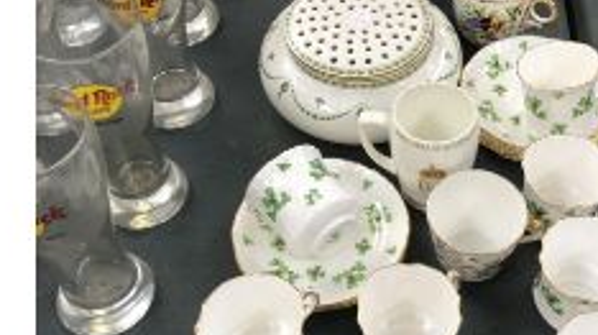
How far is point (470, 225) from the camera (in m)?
0.83
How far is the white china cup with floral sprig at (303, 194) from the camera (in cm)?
79.5
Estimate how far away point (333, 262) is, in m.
0.81
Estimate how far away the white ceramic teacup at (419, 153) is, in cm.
84.9
